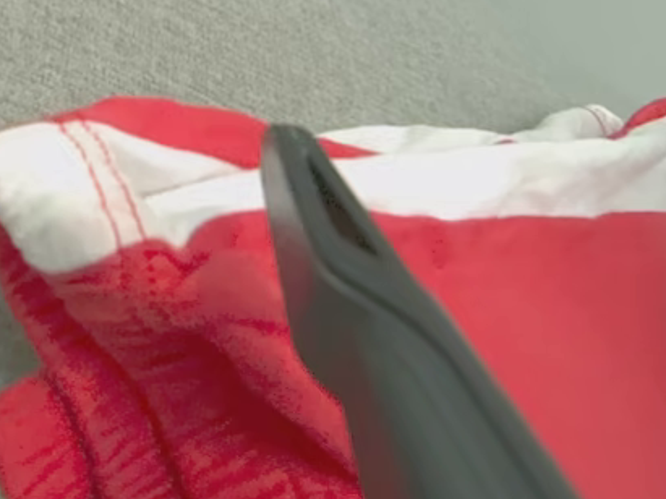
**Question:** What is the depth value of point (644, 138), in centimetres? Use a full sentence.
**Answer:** From the lens, point (644, 138) is about 30.8cm away.

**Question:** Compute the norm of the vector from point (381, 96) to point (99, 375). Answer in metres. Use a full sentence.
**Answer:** A string stretched from point (381, 96) to point (99, 375) would measure 0.160m.

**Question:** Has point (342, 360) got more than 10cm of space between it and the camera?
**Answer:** no

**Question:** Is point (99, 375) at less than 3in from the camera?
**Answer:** no

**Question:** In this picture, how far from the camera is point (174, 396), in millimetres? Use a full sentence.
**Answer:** From the lens, point (174, 396) is about 118mm away.

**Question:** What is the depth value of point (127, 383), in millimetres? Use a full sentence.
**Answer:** Looking through the camera, point (127, 383) is about 119mm away.

